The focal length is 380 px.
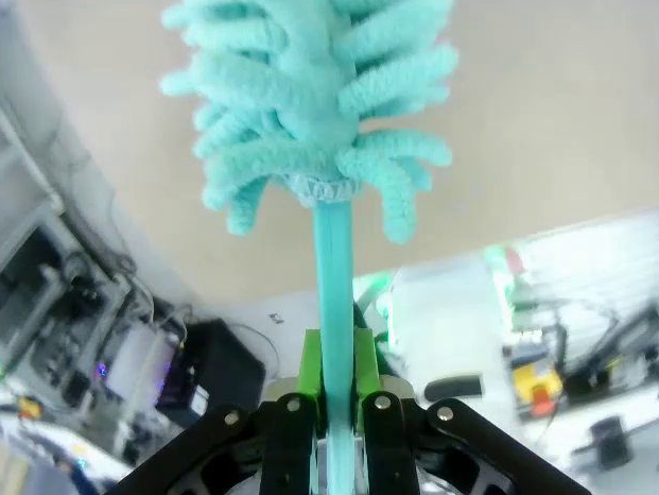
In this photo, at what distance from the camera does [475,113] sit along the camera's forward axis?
0.686 ft

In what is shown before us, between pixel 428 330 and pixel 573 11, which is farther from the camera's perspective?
pixel 428 330

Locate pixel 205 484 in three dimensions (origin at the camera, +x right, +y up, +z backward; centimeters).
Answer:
(-3.3, -6.1, -8.3)

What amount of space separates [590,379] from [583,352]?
0.09m

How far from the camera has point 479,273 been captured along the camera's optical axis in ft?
1.43

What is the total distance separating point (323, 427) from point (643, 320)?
674 millimetres

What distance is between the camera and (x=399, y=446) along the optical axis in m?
0.08

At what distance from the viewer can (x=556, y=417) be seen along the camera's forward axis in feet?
1.95

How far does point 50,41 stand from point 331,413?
290 mm

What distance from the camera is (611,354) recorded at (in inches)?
21.89

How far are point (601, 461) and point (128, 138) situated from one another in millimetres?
880

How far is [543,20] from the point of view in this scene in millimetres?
165

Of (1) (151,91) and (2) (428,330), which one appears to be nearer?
(1) (151,91)

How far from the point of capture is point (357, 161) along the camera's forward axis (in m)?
0.10

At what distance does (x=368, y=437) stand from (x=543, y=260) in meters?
0.46

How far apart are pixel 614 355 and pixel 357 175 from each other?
0.72 metres

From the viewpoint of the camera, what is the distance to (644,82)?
0.562ft

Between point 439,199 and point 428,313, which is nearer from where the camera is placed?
point 439,199

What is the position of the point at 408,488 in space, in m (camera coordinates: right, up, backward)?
(0.017, -0.052, -0.070)

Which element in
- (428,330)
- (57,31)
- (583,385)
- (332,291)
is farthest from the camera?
(583,385)

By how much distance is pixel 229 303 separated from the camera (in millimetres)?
342

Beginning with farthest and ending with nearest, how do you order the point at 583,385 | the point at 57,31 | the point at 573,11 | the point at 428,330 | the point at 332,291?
the point at 583,385, the point at 428,330, the point at 57,31, the point at 573,11, the point at 332,291

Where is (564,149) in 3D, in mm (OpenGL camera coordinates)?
(153, 66, -214)
